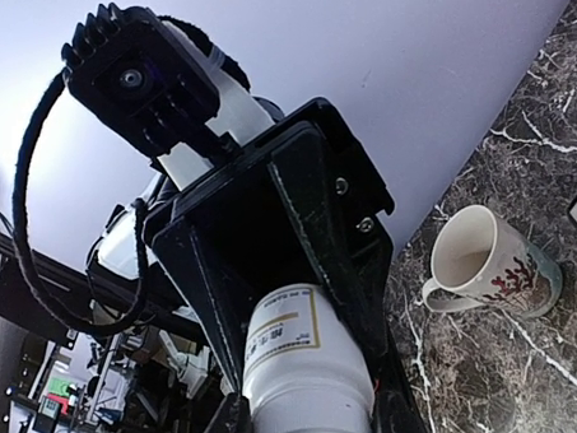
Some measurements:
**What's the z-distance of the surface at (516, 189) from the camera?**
55.1 centimeters

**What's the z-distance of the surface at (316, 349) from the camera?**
10.2 centimeters

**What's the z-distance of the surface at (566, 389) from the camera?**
36.1 centimeters

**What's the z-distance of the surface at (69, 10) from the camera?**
58.1 centimeters

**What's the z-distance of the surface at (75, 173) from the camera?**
71.4 centimeters

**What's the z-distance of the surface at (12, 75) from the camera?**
62.1 centimeters

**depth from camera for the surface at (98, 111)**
13.2 centimeters

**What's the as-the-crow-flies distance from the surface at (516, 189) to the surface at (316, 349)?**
55.0 centimeters

